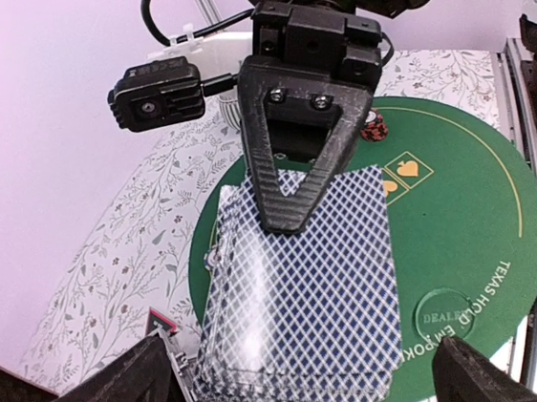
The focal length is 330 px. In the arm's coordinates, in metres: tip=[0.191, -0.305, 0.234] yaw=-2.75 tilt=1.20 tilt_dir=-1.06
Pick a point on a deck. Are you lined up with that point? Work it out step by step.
Deck: pixel (303, 303)
Where the gripper would land if lowered vertically: (304, 360)
Offset right in the image ≈ 0.000 m
Offset up in the image ≈ 0.021 m
Image right, in the arm's axes = (cos(yaw), sin(yaw)) = (cos(-2.75), sin(-2.75)) = (-0.924, -0.382)
Image up, in the arm's axes = (-sin(yaw), cos(yaw)) = (0.382, -0.924)
Move = offset right × image right + offset up × image up = 0.000 × (-0.924, -0.382) + 0.021 × (0.382, -0.924) = (0.008, -0.019) m
New position = tip + move = (0.191, -0.305) + (0.008, -0.019) = (0.199, -0.324) m
Length of the move = √(0.008² + (-0.019)²) = 0.021 m
Lined up (within 0.02 m)? 0.021 ≥ 0.02, so no
